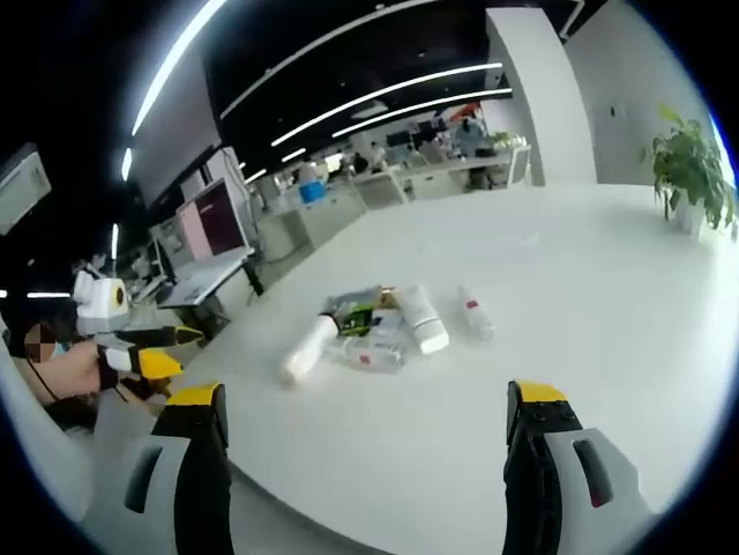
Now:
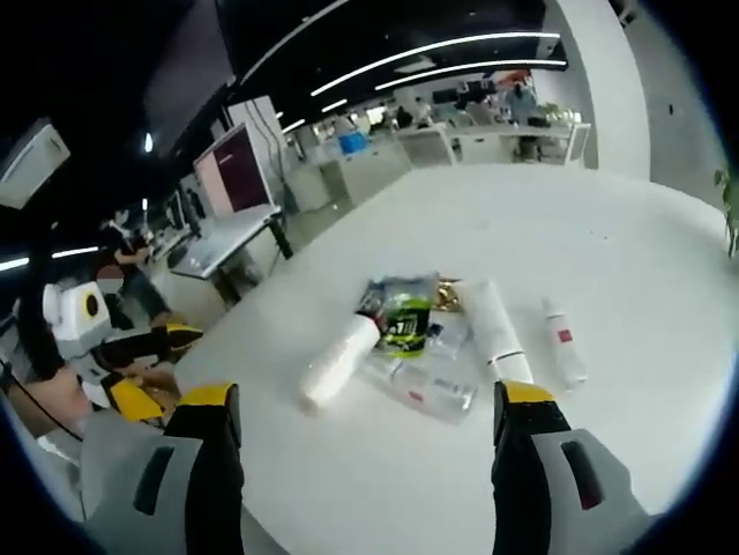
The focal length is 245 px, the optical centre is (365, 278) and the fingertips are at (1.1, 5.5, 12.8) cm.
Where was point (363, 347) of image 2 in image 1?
[326, 336]
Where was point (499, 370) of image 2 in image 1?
[420, 332]
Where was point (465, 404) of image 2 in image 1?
[397, 356]
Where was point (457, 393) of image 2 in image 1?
[391, 351]
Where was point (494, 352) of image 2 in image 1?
[417, 322]
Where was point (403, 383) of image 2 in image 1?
[355, 351]
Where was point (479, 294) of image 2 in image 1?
[410, 294]
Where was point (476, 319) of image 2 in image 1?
[406, 310]
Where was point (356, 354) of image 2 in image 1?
[322, 340]
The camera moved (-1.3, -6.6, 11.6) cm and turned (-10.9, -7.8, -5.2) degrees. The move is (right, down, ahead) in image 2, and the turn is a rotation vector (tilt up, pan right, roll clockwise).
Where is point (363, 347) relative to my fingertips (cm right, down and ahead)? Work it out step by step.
Match in image 1: (326, 336)
Lens distortion: small
Without the rotation = (326, 336) rotated by (10.9, 7.8, 5.2) degrees = (357, 286)
Disparity in y = 286 - 347 = -61 px
Pixels from centre = 286 - 278 = 8 px
Depth = (focal length * move down - pixels from centre * move ahead) / disparity = (245 * (-6.6) - 8 * 11.6) / (-61) = (-1617 - 92.8) / (-61) = -1709.8 / (-61) = 28.0 cm
Right of the camera ~ -0.3 cm
Down from the camera ~ 8.1 cm
Offset = (right, down, depth) - fingertips = (-0.3, 8.1, 28.0) - (1.1, 5.5, 12.8) = (-1.4, 2.6, 15.2) cm
Is that point where the fingertips would close? no
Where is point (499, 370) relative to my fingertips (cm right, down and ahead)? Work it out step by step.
Match in image 1: (420, 332)
Lens distortion: too large to triangulate
Depth ~ 19.2 cm
Right of the camera ~ 12.5 cm
Down from the camera ~ 8.6 cm
Offset = (right, down, depth) - fingertips = (12.5, 8.6, 19.2) - (1.1, 5.5, 12.8) = (11.4, 3.1, 6.4) cm
Is that point where the fingertips would close? no
